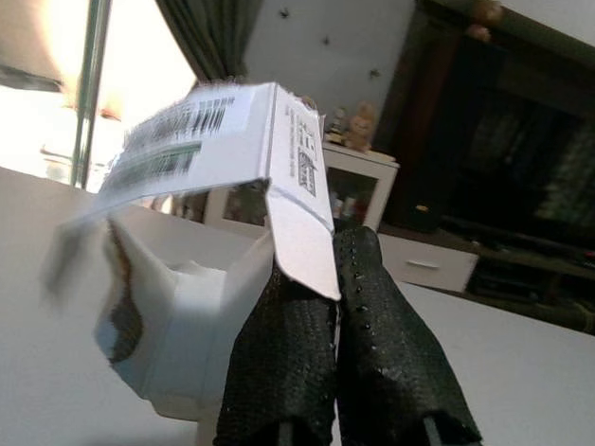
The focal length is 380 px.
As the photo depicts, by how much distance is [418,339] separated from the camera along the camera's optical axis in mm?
64

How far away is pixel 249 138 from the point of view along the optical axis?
3.77 inches

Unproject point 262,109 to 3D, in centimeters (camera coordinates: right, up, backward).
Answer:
(-1.0, 3.3, -10.9)

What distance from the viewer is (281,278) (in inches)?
2.76

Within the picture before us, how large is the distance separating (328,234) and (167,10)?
1447 mm

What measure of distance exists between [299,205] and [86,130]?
5.266ft

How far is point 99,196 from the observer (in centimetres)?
10.1

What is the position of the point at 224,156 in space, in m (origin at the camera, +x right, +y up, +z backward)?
(-0.017, 0.016, -0.090)

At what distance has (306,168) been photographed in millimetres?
102

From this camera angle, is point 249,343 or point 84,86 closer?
point 249,343

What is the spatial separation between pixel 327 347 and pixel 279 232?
0.073ft

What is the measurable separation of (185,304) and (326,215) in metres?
0.067

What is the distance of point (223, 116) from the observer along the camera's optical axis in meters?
0.106

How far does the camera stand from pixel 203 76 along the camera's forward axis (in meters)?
1.362

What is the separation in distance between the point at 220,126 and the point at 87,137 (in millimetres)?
1576

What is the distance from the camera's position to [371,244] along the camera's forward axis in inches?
3.39

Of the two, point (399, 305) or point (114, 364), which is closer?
point (399, 305)

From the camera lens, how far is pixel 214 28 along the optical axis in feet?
4.241

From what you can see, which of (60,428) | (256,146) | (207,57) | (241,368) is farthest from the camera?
(207,57)

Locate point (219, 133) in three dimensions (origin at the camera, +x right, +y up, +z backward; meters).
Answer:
(-0.021, 0.024, -0.100)

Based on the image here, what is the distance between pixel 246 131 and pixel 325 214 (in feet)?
0.100

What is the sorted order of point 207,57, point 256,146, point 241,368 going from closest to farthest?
point 241,368
point 256,146
point 207,57
